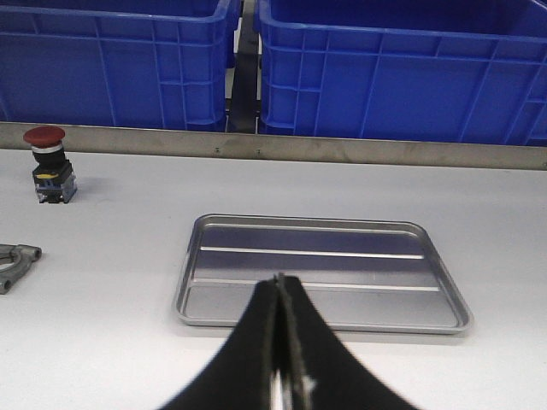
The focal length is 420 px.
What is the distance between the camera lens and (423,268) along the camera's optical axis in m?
0.393

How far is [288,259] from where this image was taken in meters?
0.393

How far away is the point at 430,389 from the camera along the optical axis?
28.7cm

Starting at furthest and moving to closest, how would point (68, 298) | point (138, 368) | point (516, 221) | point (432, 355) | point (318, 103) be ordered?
point (318, 103) → point (516, 221) → point (68, 298) → point (432, 355) → point (138, 368)

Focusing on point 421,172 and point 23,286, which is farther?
point 421,172

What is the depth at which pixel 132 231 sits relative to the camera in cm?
42.3

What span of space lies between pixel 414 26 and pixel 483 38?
12.45 inches

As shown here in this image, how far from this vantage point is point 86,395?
0.883 feet

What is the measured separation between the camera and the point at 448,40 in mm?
490

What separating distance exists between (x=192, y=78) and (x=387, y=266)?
12.69 inches

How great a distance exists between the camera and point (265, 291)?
10.3 cm

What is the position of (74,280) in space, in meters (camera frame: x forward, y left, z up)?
(0.358, 0.166, -0.072)

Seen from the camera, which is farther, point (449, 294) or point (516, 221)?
point (516, 221)

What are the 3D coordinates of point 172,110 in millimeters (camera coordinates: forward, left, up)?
(551, 129, 111)

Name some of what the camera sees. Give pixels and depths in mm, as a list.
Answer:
- tray (320, 272): 380 mm

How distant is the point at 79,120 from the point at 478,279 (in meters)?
0.507

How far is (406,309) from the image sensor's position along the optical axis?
1.137ft

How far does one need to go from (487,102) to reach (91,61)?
49.4 centimetres
